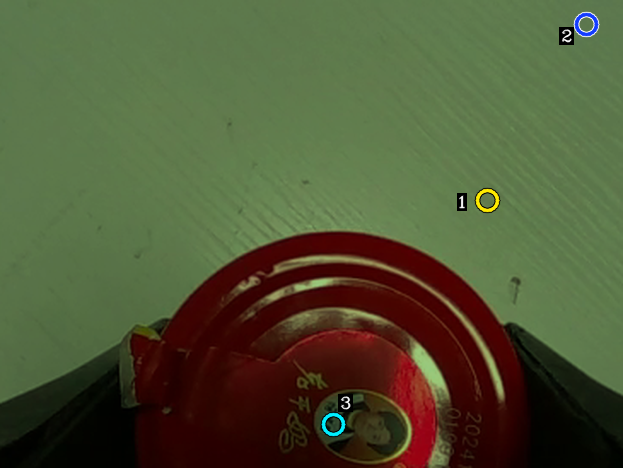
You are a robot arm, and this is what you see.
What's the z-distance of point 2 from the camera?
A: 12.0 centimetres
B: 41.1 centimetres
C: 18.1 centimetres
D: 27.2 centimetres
D
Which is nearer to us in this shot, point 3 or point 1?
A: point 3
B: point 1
A
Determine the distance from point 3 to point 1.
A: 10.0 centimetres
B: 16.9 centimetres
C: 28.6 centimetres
B
